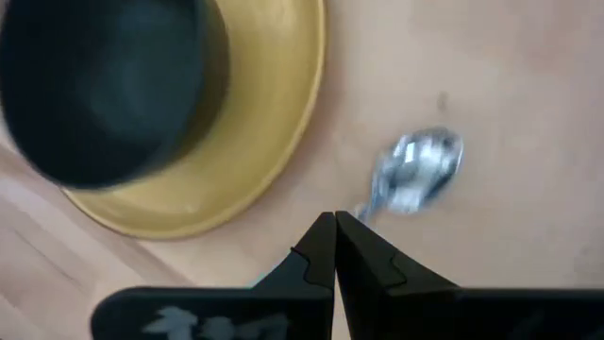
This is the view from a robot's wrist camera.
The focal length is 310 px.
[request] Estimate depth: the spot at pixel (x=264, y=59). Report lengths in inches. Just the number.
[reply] 8.5
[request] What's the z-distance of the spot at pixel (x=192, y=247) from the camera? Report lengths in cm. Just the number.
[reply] 24.4
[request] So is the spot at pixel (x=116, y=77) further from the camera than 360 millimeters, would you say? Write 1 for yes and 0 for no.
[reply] 0
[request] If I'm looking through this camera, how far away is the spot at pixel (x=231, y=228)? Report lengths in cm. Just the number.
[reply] 23.4
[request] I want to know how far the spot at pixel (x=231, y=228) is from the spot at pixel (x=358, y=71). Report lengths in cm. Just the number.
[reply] 14.6
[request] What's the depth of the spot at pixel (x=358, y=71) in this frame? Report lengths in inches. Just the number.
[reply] 8.1
